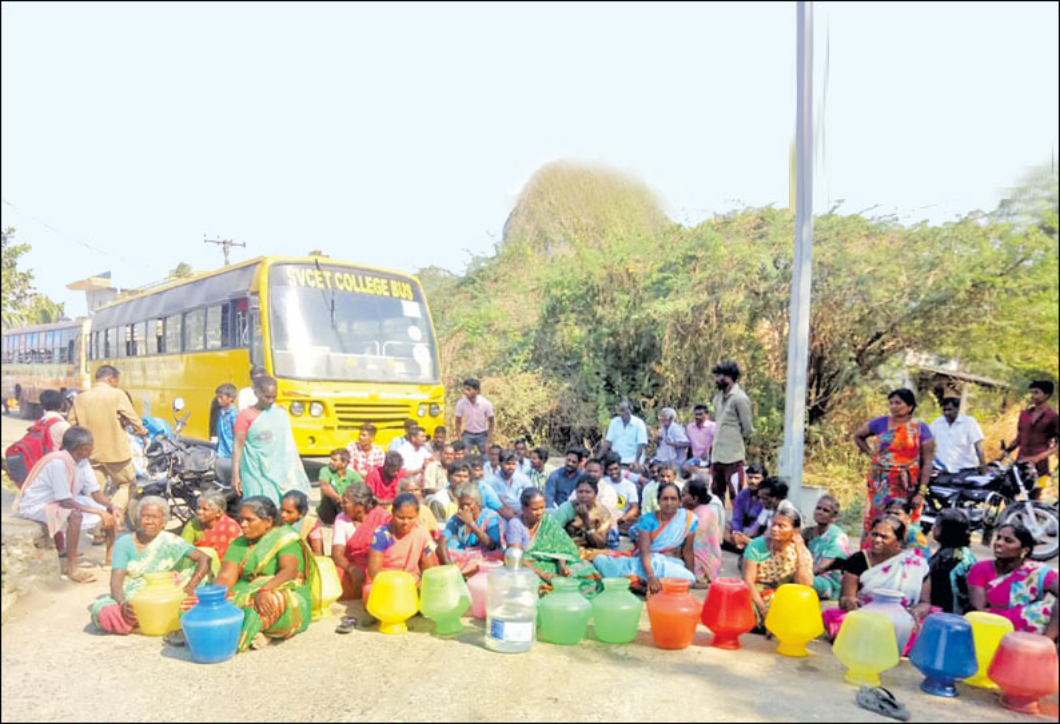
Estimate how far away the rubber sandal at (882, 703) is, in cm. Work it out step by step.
Opposite edges: (855, 696), (910, 715)
Physical span ≈ 23.2 cm
Span in pixels = sqrt((910 - 855)^2 + (715 - 696)^2) = 58 px
Focal length ≈ 770 px
Distance from the camera = focal length * physical span / span in pixels = 770 * 23.2 / 58 = 308.0 cm
